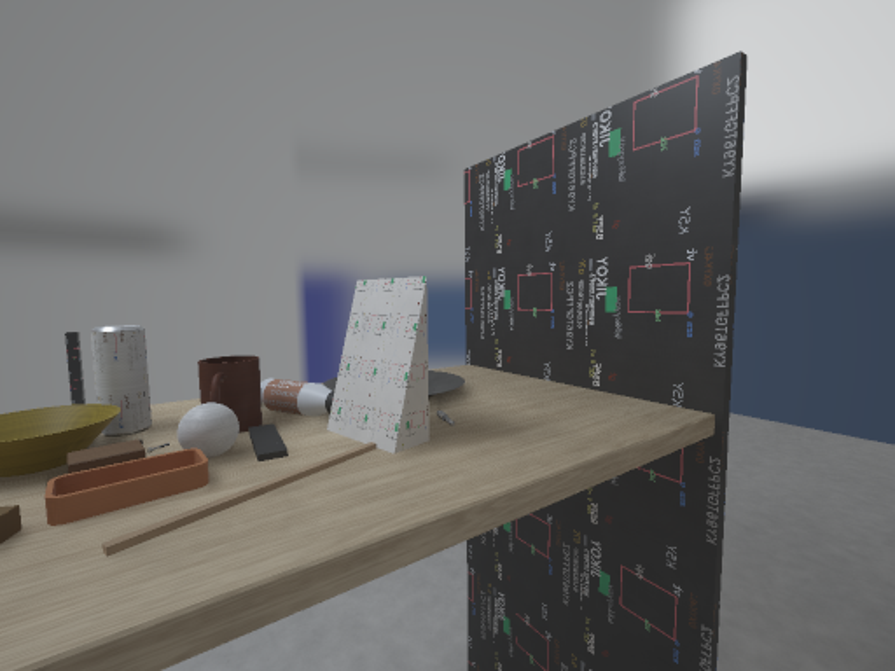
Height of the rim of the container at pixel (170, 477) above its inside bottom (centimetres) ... 1.7 centimeters
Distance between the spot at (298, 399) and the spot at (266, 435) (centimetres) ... 9.3 centimeters
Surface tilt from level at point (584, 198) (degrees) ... 90 degrees
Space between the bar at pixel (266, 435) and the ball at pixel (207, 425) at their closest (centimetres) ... 1.8 centimeters
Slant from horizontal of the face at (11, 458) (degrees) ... 49 degrees
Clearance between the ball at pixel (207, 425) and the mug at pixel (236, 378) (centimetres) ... 1.2 centimeters
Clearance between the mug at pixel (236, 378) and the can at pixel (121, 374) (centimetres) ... 6.8 centimeters
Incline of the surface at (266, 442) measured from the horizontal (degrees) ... 0 degrees
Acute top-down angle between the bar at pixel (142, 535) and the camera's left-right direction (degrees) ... 53 degrees
